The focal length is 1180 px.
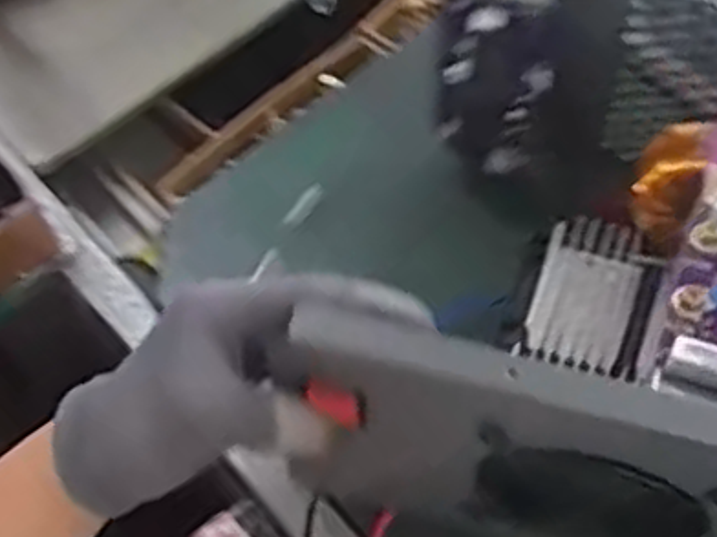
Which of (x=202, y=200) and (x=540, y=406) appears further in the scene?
(x=202, y=200)

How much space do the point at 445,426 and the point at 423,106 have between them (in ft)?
0.60

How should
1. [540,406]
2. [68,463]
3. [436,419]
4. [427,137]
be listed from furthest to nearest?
[427,137] → [436,419] → [68,463] → [540,406]

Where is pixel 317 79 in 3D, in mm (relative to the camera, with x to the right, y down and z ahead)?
(-25, -114, 712)

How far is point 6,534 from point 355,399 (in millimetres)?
162

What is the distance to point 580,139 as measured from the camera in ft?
1.97

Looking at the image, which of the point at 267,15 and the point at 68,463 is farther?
the point at 267,15

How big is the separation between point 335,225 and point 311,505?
155mm

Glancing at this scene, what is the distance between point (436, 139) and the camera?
0.62 m

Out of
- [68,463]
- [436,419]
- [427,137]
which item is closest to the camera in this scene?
[68,463]

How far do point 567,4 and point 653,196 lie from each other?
93 mm

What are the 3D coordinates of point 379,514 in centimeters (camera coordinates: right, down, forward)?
(0.9, 11.1, 52.7)

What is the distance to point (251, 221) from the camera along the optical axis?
61.6 centimetres

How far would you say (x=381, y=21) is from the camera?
0.74 meters

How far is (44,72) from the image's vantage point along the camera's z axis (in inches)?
28.12

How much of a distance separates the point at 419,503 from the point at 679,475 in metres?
0.15

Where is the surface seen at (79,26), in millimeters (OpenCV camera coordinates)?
(-171, -148, 719)

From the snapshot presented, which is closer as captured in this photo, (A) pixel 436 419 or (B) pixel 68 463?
(B) pixel 68 463

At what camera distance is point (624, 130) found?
1.988 feet

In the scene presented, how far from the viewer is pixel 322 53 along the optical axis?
725 mm

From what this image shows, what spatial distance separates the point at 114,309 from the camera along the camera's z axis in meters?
0.61

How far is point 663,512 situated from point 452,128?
0.776 ft

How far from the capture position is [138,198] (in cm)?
69.5
